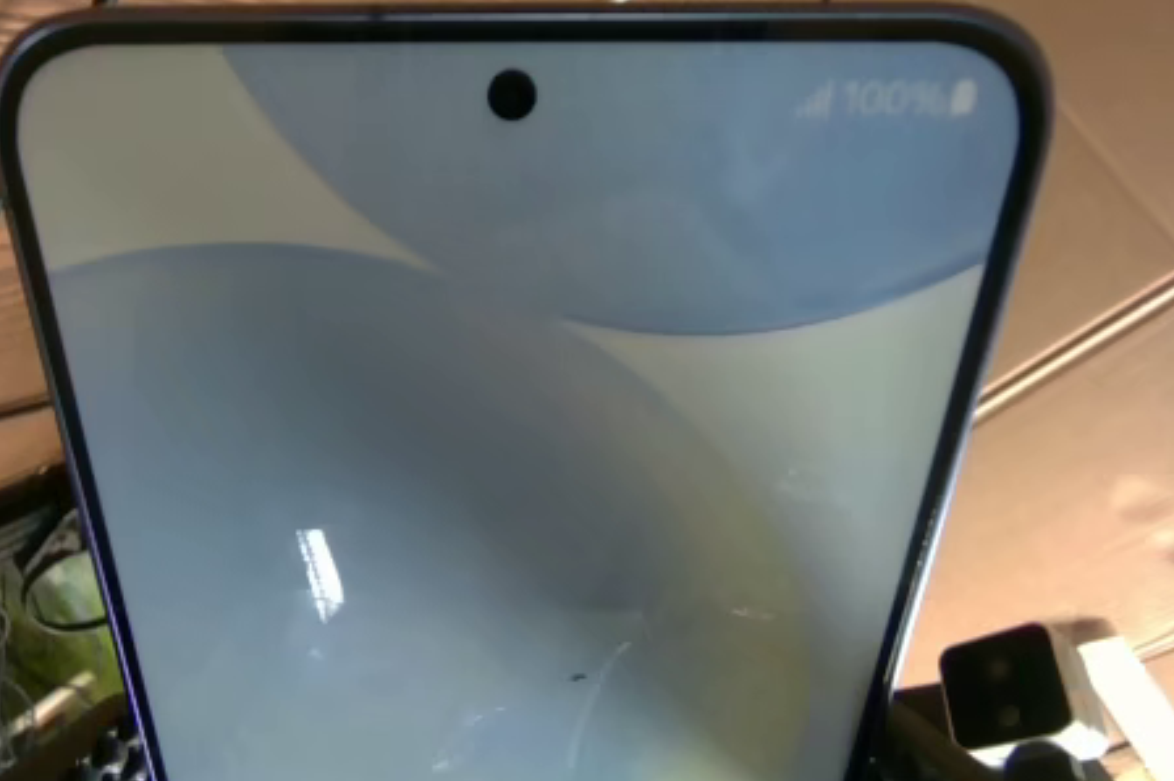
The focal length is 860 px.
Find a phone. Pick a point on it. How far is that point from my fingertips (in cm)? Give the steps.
Where the fingertips would meet: at (468, 745), depth ~ 9.5 cm
Phone: at (517, 286), depth ~ 6.3 cm
Ahead = object depth - fingertip depth = 6.3 - 9.5 = -3.2 cm
Right of the fingertips ~ 0.4 cm
Down from the fingertips ~ -4.5 cm
Total distance = sqrt(ahead**2 + right**2 + down**2) = sqrt((-3.2)**2 + 0.4**2 + (-4.5)**2) = 5.5 cm
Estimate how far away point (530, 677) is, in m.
0.08
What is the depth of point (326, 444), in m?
0.07
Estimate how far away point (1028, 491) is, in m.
0.86
